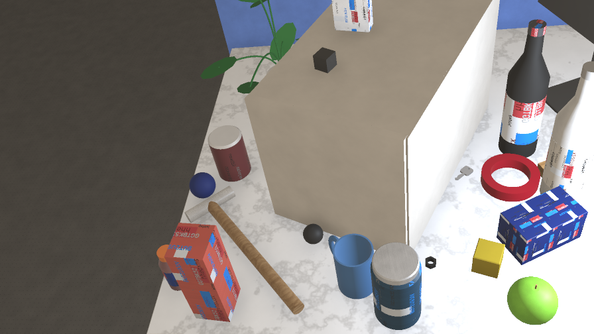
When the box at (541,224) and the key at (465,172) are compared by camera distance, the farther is the key.
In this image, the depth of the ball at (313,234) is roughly 1.111 meters.
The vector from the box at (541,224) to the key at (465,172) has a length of 0.232 meters.
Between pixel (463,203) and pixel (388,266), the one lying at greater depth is pixel (463,203).
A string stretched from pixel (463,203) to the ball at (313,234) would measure 0.308 meters.
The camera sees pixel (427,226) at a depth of 1.128 meters.
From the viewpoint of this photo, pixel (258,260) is 1.098 meters away.
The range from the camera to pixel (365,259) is 1.054 meters.
